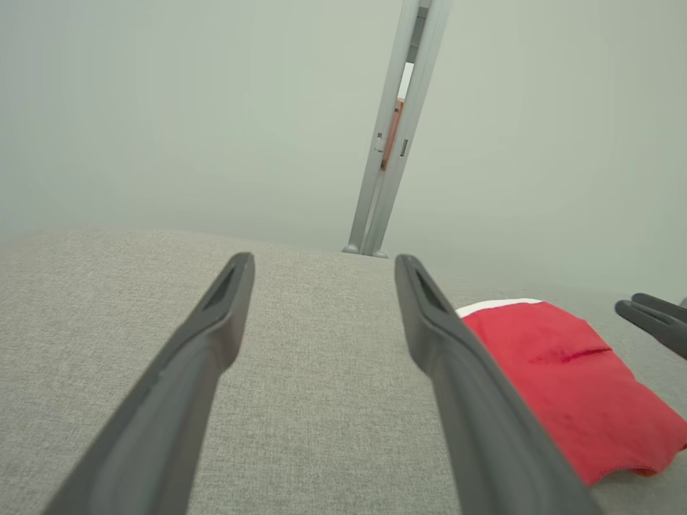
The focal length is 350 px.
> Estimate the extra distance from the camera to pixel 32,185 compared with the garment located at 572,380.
Pixel 32,185 is more remote from the camera than the garment located at 572,380 by 40.4 centimetres.
